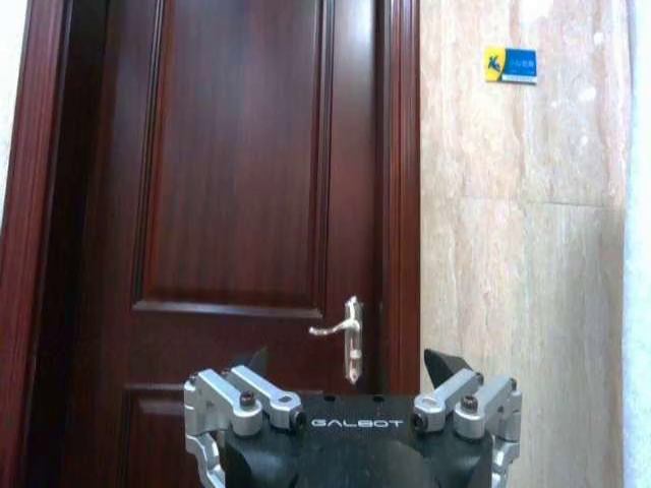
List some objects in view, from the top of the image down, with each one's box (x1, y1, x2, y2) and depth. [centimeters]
dark red wooden door: [63, 0, 379, 487], 79.4 cm
yellow and blue sign: [483, 47, 537, 84], 76.3 cm
silver door handle: [309, 297, 363, 385], 74.7 cm

